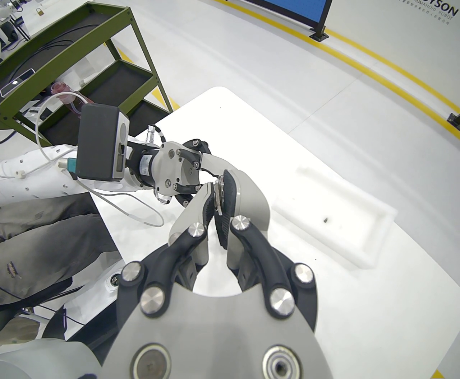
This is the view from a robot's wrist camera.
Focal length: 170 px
What is the length of the white foam tray at [345, 222] at its widest or tallest, whichever is longer? Answer in metres. Number only.
0.250
How far from the camera would you say the white foam tray at [345, 222] is? Answer in metres. Number only.
0.415
